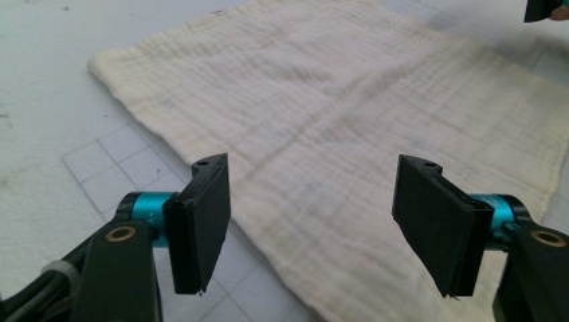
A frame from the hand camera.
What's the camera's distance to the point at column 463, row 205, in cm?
6.9 centimetres
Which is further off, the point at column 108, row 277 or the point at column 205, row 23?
the point at column 205, row 23
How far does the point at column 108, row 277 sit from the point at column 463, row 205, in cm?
7.8 centimetres
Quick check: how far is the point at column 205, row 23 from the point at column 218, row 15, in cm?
2.0 centimetres
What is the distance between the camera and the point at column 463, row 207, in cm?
6.9 centimetres
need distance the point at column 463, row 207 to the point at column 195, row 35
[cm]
25.3 centimetres
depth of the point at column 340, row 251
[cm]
14.3 centimetres
